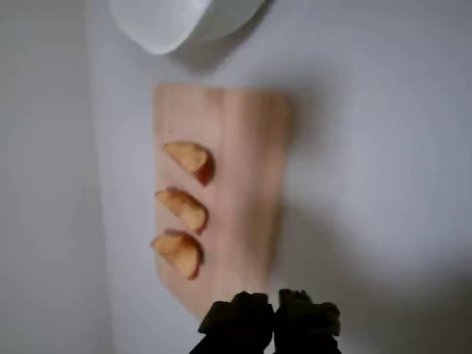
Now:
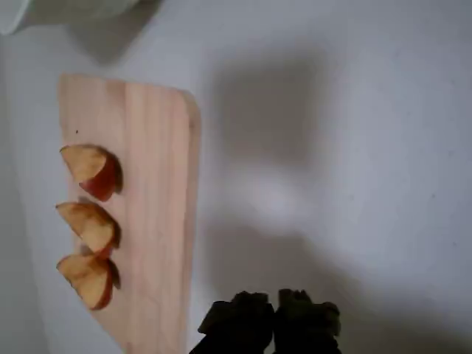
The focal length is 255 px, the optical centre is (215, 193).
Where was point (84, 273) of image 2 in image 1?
[176, 250]
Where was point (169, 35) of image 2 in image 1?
[269, 48]
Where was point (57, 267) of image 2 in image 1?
[151, 245]
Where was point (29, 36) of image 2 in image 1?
[121, 51]
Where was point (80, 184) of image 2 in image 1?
[190, 173]
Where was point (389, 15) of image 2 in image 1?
out of view
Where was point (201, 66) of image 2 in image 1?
[300, 73]
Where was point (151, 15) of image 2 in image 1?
[252, 32]
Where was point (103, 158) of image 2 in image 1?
[203, 152]
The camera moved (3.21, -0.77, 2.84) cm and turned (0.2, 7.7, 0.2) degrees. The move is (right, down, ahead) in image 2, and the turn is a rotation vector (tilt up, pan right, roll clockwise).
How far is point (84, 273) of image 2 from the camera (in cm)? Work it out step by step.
In image 1: (176, 250)
Lens distortion: small
Corrected for the turn = (176, 250) rotated by (-0.2, -7.7, -0.2) degrees = (140, 253)
Shift in x = 140 - 84 = 56 px
Pixels from centre = 140 - 215 = -75 px
Depth = (focal length * move right - pixels from centre * move ahead) / shift = (255 * 3.21 - (-75) * 2.84) / 56 = (818.55 - (-213)) / 56 = 1031.55 / 56 = 18.4 cm
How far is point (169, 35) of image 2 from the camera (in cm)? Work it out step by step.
In image 1: (269, 48)
Lens distortion: small
Corrected for the turn = (269, 48) rotated by (-0.2, -7.7, -0.2) degrees = (233, 52)
Shift in x = 233 - 169 = 64 px
Pixels from centre = 233 - 215 = 18 px
Depth = (focal length * move right - pixels from centre * move ahead) / shift = (255 * 3.21 - 18 * 2.84) / 64 = (818.55 - 51.12) / 64 = 767.43 / 64 = 12.0 cm
